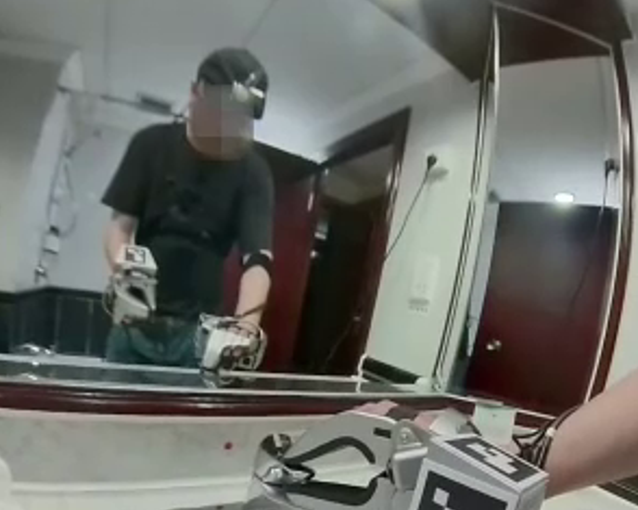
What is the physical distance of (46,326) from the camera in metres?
1.701

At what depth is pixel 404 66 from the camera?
4.808 feet

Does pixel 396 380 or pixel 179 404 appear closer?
pixel 179 404

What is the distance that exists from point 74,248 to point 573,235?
290.5 centimetres

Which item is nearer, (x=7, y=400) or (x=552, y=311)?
(x=7, y=400)

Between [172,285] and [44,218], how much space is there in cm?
137.2

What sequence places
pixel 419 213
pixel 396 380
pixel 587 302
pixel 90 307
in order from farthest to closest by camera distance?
pixel 90 307, pixel 587 302, pixel 419 213, pixel 396 380

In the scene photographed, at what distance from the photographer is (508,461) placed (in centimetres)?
15.4

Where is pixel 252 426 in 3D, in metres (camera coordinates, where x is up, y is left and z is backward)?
(-0.225, 0.089, -0.387)

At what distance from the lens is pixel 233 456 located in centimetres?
36.9

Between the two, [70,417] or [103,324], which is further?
[103,324]

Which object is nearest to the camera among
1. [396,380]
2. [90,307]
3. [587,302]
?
[396,380]

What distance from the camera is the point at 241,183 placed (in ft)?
3.497

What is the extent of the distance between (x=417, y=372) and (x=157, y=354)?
85.3 centimetres

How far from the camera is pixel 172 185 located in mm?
955

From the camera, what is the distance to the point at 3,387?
0.239 meters

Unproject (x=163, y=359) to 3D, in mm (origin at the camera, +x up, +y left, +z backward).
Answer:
(-308, 492, -926)

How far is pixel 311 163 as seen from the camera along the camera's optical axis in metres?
2.003

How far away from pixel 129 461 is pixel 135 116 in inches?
77.17

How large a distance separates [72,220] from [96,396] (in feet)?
6.472

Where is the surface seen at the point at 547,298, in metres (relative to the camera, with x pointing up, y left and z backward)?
(-0.172, -1.277, -1.648)

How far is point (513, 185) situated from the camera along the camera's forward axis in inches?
78.33

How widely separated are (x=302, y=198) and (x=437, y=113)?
90.9cm
